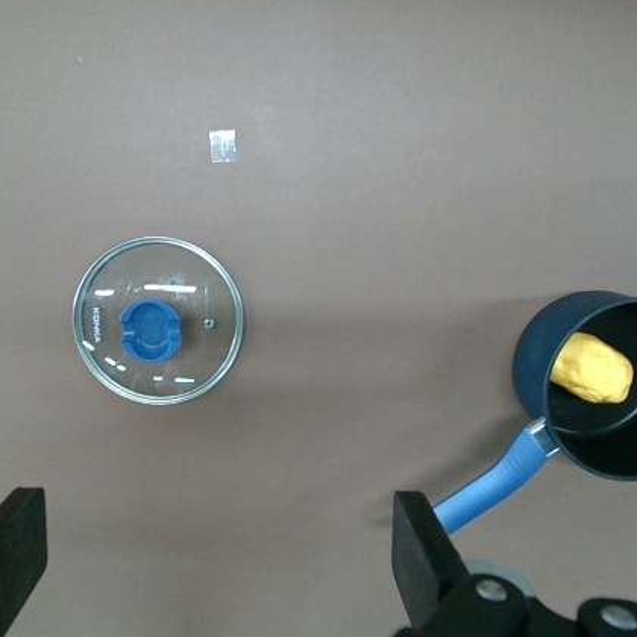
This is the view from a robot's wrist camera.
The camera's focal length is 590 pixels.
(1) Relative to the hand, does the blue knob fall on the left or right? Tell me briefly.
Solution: Left, I think.
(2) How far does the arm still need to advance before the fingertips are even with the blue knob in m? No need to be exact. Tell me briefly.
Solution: Approx. 0.38 metres.
